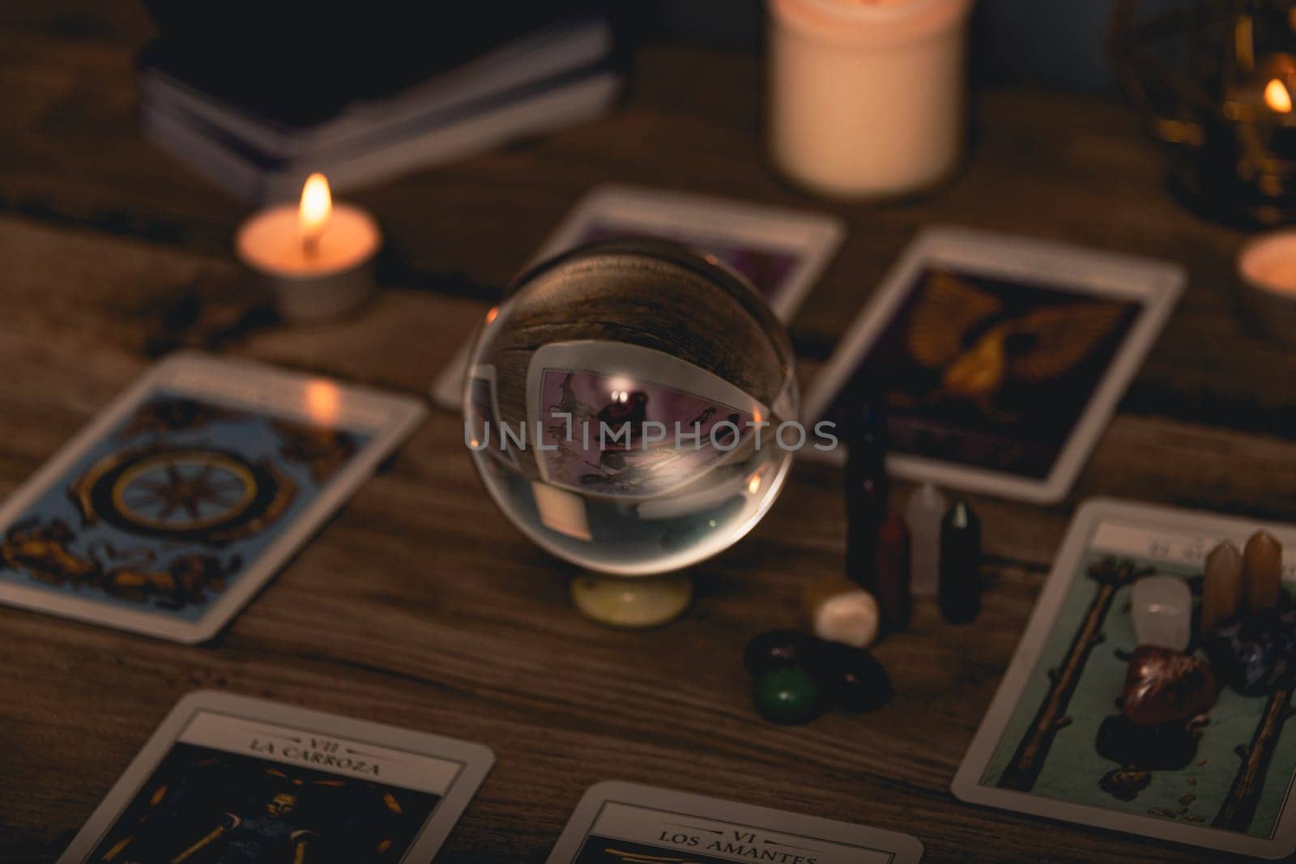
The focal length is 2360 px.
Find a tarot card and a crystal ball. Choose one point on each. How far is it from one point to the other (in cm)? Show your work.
Tarot card: pixel (704, 228), depth ≈ 67.3 cm
Crystal ball: pixel (633, 407), depth ≈ 49.2 cm
Difference across the image ≈ 5.6 cm
Depth difference = 67.3 - 49.2 = 18.1 cm
Total distance = sqrt(difference across the image^2 + depth difference^2) = sqrt(5.6^2 + 18.1^2) = 18.9 cm
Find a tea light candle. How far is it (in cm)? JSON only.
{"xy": [313, 253], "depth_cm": 64.6}
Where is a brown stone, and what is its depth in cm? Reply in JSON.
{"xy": [1221, 587], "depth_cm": 52.2}
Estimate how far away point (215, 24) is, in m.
0.679
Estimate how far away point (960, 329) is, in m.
0.623
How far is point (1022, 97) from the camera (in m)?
0.730
